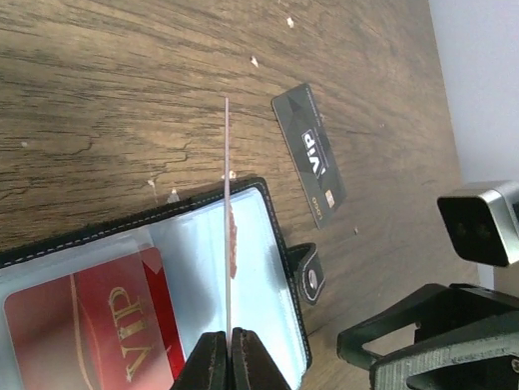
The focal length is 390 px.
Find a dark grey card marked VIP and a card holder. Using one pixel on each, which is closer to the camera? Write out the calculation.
Dark grey card marked VIP: pixel (294, 106), depth ≈ 24.5 cm
Card holder: pixel (184, 229), depth ≈ 14.6 cm
Comparison: 14.6 < 24.5
Answer: card holder
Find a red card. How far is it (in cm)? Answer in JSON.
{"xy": [95, 333], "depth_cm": 11.4}
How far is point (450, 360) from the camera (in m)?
0.180
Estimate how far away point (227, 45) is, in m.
0.202
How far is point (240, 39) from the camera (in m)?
0.212
